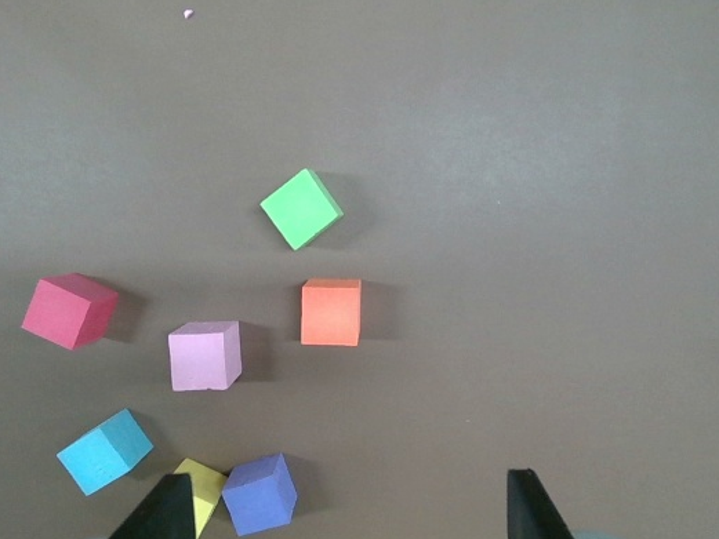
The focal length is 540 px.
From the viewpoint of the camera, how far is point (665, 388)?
0.601 m

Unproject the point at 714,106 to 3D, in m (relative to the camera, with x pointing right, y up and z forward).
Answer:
(0.385, 0.177, 0.560)

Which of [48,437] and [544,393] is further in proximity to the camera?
[48,437]

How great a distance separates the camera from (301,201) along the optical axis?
546 mm

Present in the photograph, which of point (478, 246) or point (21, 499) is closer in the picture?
point (478, 246)

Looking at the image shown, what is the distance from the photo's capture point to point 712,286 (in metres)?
0.583

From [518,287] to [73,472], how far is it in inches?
21.26

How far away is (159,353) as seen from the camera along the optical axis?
2.100 feet

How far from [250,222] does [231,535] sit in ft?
1.282

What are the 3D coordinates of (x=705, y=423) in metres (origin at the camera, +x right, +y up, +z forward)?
(0.410, -0.183, 0.602)

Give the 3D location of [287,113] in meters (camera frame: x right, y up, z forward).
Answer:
(-0.078, 0.171, 0.595)

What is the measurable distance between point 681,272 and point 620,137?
168 mm

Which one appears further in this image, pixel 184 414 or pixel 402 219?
pixel 184 414

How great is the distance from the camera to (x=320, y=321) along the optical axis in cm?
56.1

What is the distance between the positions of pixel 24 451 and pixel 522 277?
0.638m

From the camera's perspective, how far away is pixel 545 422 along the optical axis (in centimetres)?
61.7

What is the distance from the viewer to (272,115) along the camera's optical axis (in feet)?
1.957

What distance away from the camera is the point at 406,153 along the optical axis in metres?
0.591

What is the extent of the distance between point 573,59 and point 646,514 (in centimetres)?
54.1

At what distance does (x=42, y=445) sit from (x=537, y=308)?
2.036 feet

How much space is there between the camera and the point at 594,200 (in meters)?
0.582
